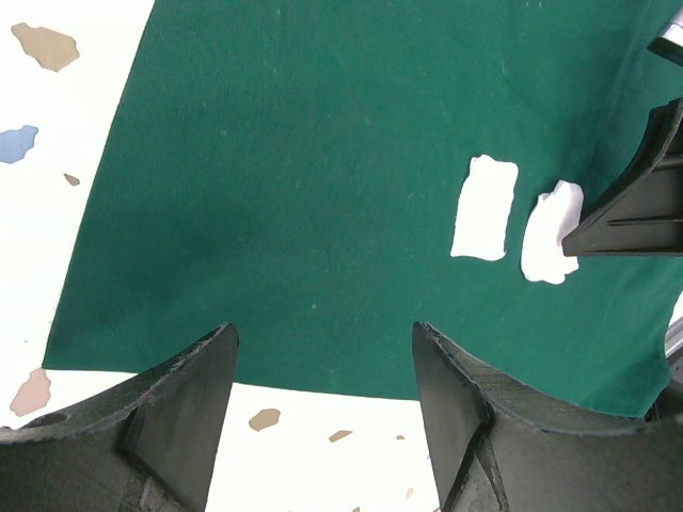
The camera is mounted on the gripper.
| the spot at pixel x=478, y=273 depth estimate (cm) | 29.9 |
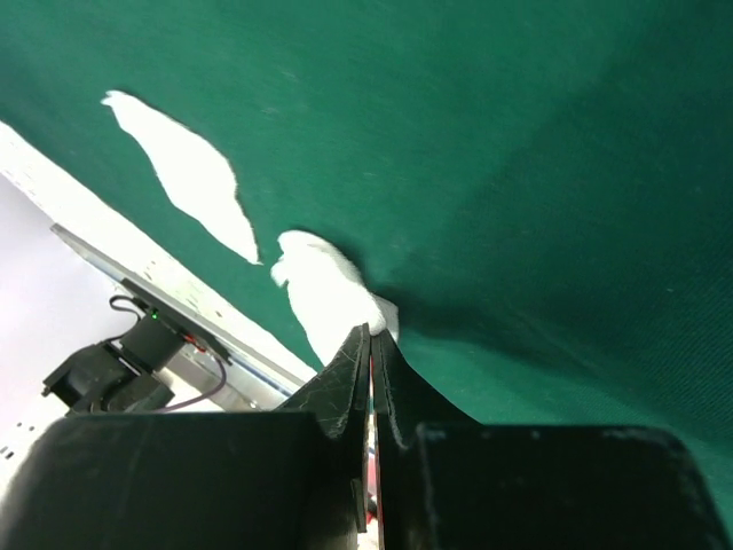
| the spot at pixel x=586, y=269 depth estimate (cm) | 8.5 |
